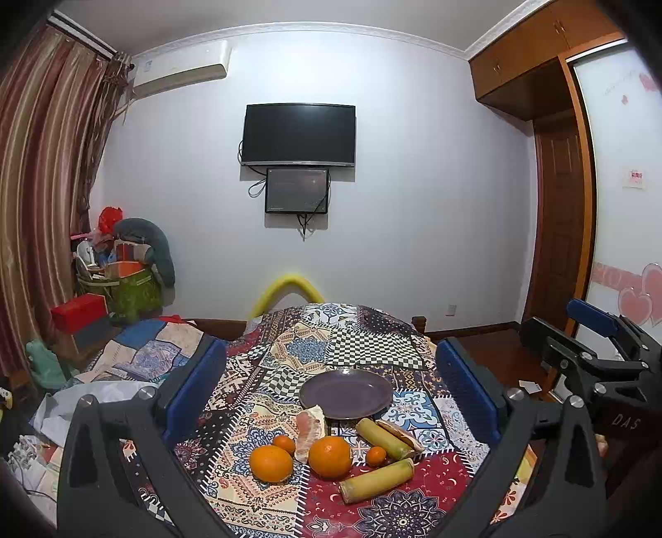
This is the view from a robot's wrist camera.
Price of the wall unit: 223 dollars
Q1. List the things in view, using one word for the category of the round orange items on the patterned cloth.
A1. Fruit

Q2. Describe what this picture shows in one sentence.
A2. Two robot arms reach over a patterned cloth holding a dark round plate and several pieces of food, including orange fruits, in a room with a wall-mounted screen.

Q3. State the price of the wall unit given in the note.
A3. 223 dollars

Q4. Estimate how far the surface at x=280, y=164 lies from the surface at x=244, y=461 in the physical scene. Roughly is fine.
A4. 1.5m.

